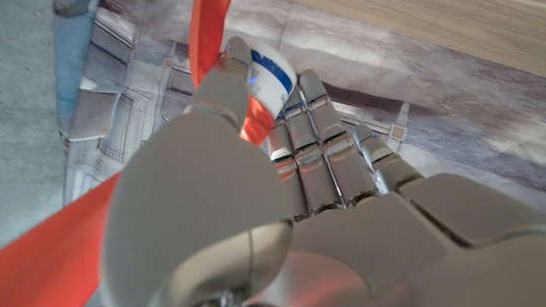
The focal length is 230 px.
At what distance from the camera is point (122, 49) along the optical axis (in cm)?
74.1

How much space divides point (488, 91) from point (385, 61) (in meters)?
0.19

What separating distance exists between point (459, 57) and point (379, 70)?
148 millimetres

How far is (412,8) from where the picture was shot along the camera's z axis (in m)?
0.36

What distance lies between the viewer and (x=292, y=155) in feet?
0.41

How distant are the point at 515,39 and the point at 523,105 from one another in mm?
132

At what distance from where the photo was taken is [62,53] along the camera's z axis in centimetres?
71.5

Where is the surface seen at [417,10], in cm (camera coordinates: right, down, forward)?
(24.1, -21.8, 36.1)

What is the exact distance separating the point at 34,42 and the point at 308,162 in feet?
3.09

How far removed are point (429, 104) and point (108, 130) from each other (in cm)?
90.0

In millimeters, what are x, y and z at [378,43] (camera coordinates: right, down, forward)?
(222, -214, 465)

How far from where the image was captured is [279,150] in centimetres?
13.0

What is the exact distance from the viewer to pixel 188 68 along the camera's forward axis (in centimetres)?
62.0

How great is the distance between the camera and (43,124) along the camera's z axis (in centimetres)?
77.9

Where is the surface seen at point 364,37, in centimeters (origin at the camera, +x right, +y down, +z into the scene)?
(19.7, -22.9, 47.3)

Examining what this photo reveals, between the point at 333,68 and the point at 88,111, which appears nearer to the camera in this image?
the point at 333,68

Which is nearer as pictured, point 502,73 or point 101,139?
point 502,73

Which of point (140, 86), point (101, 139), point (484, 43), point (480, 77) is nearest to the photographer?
point (484, 43)

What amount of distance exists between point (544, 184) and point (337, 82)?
40.3cm

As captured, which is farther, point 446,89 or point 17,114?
point 17,114

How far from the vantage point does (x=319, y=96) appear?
0.444ft

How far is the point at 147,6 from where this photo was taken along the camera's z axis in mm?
698

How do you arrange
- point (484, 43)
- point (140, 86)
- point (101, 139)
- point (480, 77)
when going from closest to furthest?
point (484, 43), point (480, 77), point (140, 86), point (101, 139)
